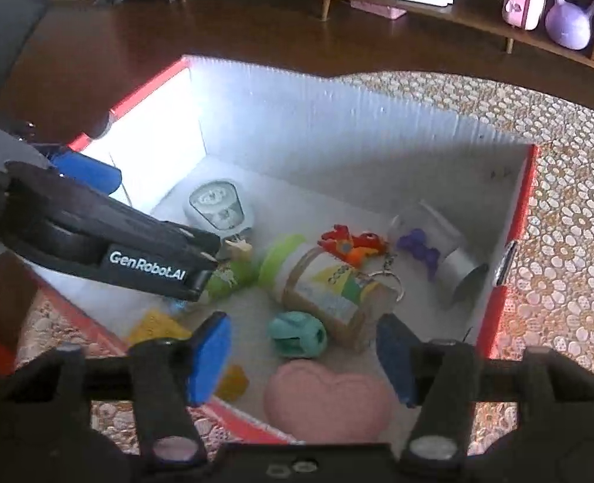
foreground pick, point (334, 43) vs point (194, 65) = point (194, 65)
camera-to-point (517, 288) distance (mm) = 296
estimated 3D distance, point (359, 147) to point (334, 43) (mm) = 1472
point (359, 147) distance to camera (mm) = 310
point (433, 57)-point (85, 337) closer to camera = point (85, 337)
lens-to-point (525, 47) distance (mm) = 1515
measured distance point (194, 65) to point (517, 288) (mm) = 309
point (85, 337) ↔ point (525, 47) distance (mm) = 1863
